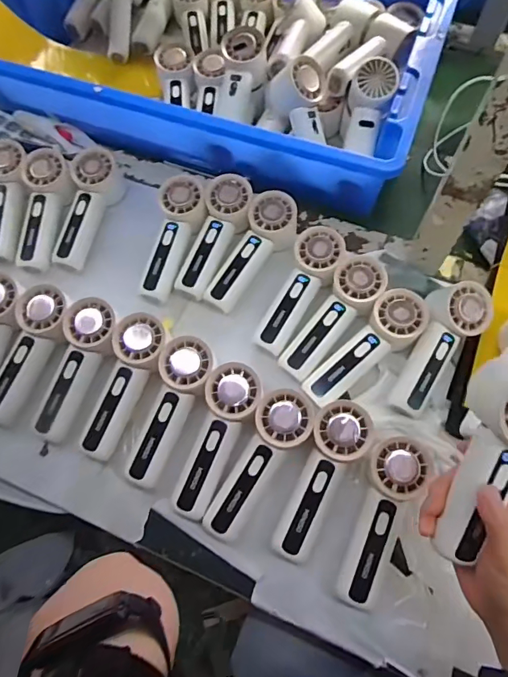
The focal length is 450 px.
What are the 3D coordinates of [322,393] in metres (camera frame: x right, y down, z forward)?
(0.073, 0.059, 0.476)

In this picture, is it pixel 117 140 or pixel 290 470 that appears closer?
pixel 290 470

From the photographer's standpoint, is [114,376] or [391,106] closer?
[114,376]

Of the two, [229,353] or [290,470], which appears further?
[229,353]

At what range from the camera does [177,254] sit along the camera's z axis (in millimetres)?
552

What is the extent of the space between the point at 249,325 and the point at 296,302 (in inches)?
2.57

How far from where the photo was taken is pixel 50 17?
76.2cm

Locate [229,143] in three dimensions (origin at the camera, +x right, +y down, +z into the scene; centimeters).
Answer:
(-3.2, -24.9, 57.4)

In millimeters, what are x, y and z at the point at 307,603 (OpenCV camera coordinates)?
(52, 258, 436)

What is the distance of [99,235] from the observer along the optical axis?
0.592 metres

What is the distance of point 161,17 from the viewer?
75.3 centimetres

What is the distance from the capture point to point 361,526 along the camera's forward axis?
0.447 meters

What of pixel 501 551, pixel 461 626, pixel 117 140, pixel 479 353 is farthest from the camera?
pixel 117 140

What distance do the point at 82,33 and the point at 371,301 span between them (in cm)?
69.3

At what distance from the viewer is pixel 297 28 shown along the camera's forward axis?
2.081 feet

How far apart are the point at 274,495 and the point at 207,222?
0.331 metres

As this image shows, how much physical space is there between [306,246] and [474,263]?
222mm

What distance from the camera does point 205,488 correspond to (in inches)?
18.01

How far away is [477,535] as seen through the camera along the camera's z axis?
33.3 centimetres

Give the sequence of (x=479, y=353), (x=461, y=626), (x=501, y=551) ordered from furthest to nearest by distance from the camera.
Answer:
(x=479, y=353)
(x=461, y=626)
(x=501, y=551)

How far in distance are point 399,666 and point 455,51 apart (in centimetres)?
86.9

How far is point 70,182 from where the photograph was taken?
1.933 feet

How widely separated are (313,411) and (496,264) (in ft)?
0.959
